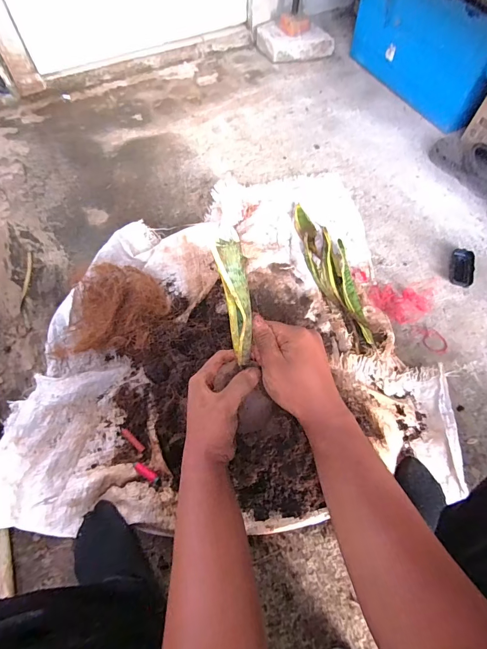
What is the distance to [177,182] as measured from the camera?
1.03 metres

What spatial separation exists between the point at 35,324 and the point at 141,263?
10.98 inches

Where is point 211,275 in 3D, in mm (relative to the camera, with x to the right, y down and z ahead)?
(-79, -121, 871)

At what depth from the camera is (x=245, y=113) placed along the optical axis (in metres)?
1.17

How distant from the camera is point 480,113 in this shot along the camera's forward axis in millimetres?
1006

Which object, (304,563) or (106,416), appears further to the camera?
(106,416)

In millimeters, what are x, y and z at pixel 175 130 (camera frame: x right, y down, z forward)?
(-215, -612, 1120)

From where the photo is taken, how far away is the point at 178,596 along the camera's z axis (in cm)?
31.4

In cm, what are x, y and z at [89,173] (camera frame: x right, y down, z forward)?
(-44.3, -43.6, 102.4)

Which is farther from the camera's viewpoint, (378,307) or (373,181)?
(373,181)

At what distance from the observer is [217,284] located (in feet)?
2.83

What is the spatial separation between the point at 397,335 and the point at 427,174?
1.840 feet

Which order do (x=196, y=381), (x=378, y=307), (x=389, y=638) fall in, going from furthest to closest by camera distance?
(x=378, y=307) → (x=196, y=381) → (x=389, y=638)

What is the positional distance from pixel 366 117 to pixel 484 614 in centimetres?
127.4

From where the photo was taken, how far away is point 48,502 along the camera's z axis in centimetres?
62.8

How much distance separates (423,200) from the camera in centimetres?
99.5

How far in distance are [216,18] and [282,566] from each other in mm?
1657

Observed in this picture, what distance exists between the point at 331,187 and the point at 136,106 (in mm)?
701

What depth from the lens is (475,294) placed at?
85.2 cm

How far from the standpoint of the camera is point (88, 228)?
0.94 meters

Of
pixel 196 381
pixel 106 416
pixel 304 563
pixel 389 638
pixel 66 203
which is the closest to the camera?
pixel 389 638

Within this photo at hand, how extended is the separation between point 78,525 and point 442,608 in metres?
0.59

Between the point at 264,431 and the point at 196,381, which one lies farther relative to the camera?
the point at 264,431
